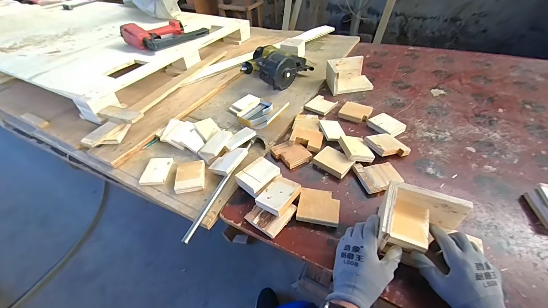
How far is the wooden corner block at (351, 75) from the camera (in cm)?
96.2
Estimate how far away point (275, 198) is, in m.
0.561
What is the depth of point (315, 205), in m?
0.558
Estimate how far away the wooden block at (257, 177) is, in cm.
62.2
